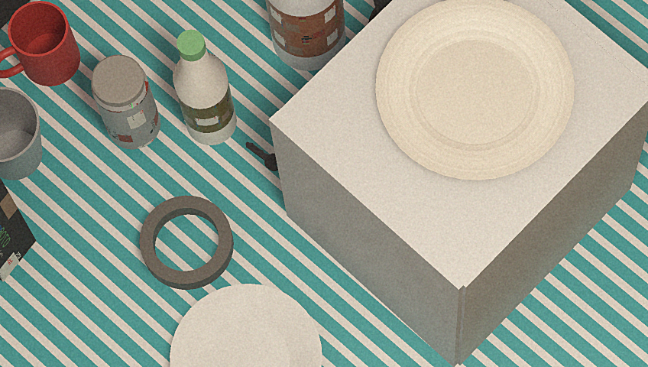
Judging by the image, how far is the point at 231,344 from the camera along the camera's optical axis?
7.478ft

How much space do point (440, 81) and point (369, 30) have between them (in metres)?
0.093

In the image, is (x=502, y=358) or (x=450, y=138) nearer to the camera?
(x=450, y=138)

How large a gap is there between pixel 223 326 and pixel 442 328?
27.1 centimetres

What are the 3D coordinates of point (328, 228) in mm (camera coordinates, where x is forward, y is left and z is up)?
(2213, -5, -49)

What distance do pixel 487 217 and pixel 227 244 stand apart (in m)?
0.404

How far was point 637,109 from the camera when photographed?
203.4 cm

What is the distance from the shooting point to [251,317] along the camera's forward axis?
7.506 feet

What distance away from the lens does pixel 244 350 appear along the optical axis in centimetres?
227.6

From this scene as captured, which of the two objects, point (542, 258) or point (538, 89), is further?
point (542, 258)

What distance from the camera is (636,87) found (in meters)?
2.042

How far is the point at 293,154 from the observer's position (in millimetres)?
2080

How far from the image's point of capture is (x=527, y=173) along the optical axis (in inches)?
79.38

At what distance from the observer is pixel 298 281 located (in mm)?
2305

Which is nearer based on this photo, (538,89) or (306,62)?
(538,89)

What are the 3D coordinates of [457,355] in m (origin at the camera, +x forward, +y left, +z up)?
(2.225, -0.147, -0.189)

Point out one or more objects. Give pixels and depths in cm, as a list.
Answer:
- key [264,156]: 235.5 cm
- jar [125,102]: 223.5 cm

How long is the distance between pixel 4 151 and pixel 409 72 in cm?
56.8
